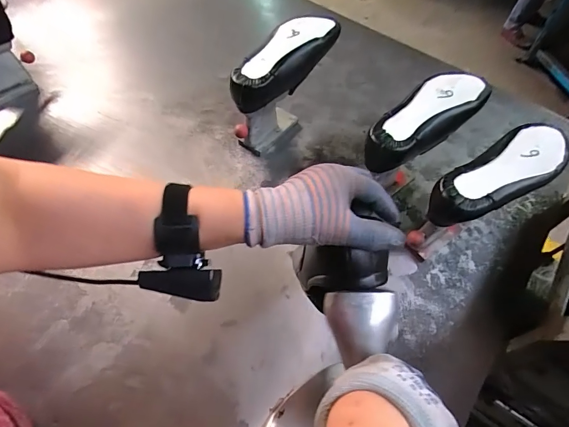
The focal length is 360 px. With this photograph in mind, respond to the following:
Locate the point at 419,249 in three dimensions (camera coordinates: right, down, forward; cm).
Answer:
(23.9, 6.3, 63.8)

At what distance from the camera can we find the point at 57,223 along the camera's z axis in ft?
0.912

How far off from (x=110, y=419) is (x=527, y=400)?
69.5 cm

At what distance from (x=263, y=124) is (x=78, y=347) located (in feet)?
1.605

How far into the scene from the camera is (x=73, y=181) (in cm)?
29.1

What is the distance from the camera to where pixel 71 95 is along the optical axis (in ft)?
2.662

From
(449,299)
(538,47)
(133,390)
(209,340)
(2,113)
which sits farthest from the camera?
(538,47)

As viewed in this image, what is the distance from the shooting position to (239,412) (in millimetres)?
489

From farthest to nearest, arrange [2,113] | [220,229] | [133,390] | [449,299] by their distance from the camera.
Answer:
[2,113]
[449,299]
[133,390]
[220,229]

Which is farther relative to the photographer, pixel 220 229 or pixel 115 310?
pixel 115 310

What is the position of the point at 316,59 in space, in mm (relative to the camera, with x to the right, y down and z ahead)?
(60, -293, 685)

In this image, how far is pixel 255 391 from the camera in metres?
0.509

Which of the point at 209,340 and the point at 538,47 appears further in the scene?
the point at 538,47

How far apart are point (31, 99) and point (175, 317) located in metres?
0.598

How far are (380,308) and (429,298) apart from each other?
0.343 metres

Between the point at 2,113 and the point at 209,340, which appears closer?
the point at 209,340

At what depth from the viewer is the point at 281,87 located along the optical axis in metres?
0.678

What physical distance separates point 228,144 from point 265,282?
1.058 ft

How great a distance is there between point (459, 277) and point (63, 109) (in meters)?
0.872

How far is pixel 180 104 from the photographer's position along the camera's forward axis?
0.791 meters

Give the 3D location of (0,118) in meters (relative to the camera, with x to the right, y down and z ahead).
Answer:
(-0.612, -0.205, 0.774)

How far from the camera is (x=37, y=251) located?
28.0 centimetres

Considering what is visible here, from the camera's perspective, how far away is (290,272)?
1.955 ft
